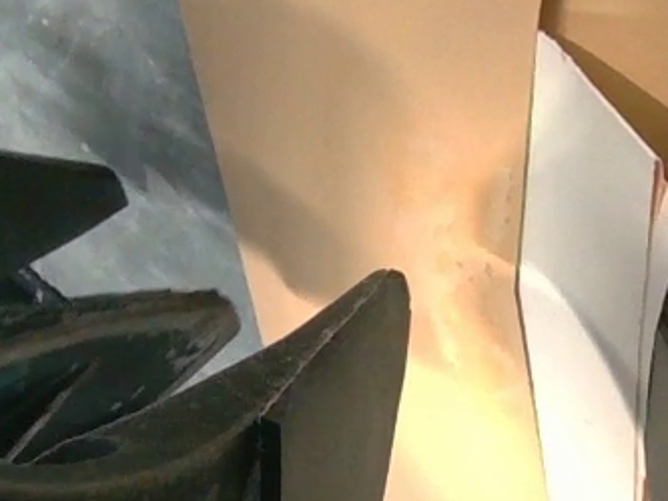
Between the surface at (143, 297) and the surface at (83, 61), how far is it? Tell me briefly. ~7 cm
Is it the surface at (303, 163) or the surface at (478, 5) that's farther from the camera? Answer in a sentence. The surface at (303, 163) is more distant.
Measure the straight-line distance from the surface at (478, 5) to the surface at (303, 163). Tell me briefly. Somewhere around 7 cm.
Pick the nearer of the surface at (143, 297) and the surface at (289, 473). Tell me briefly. Going with the surface at (289, 473).
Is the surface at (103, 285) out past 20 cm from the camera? yes
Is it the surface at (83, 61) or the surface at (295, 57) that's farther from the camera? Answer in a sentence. The surface at (83, 61) is deeper.
